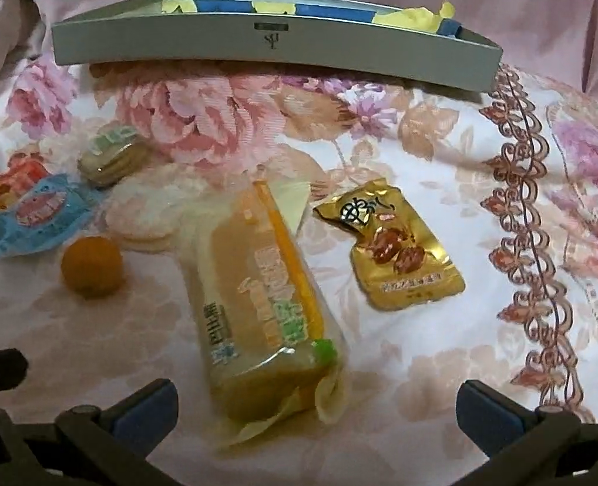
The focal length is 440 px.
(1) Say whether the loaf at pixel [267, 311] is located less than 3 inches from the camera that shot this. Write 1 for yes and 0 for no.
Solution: 0
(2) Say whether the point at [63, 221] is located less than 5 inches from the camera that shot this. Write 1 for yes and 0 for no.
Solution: 0
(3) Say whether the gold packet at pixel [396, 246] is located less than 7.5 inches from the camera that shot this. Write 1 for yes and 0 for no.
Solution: 0
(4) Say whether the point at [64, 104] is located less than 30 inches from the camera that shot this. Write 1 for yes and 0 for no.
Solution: 1
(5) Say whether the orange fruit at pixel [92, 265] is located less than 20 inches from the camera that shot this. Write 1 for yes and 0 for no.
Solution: 1
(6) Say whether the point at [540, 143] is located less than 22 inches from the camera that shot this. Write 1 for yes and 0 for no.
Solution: 1
